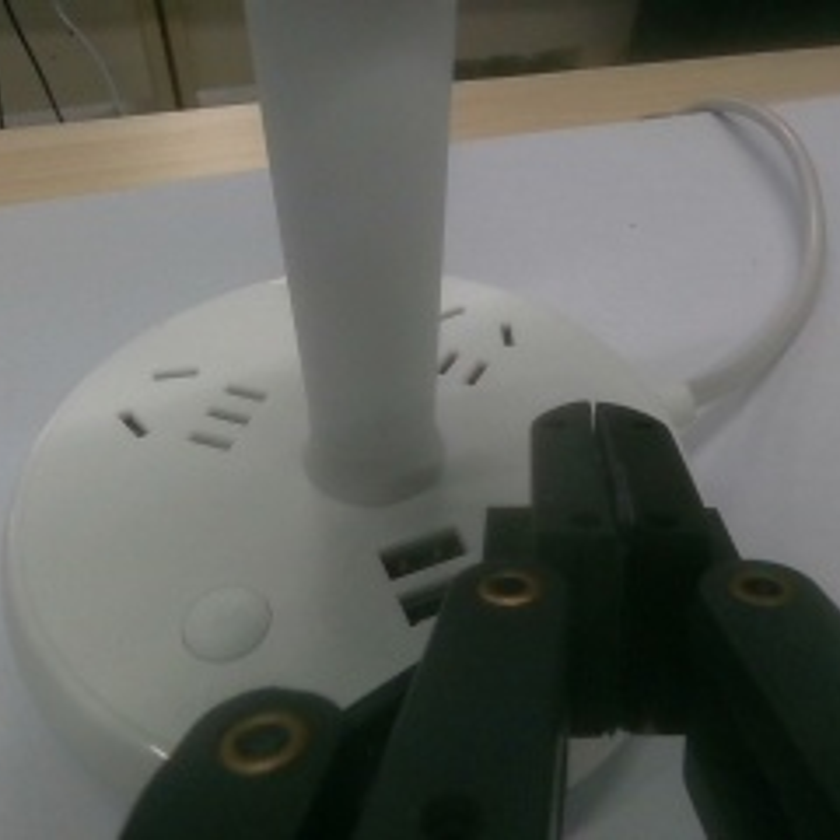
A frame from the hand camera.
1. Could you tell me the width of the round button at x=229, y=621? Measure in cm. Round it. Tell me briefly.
The width of the round button at x=229, y=621 is 1 centimeter.
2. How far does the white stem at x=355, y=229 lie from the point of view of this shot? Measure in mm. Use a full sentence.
From the lens, the white stem at x=355, y=229 is about 92 millimeters away.
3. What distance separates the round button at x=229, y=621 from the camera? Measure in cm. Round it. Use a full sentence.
The z-distance from the camera to the round button at x=229, y=621 is 11 centimeters.
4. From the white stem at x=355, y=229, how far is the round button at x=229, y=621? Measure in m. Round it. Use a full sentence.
The vector from the white stem at x=355, y=229 to the round button at x=229, y=621 has a length of 0.06 meters.
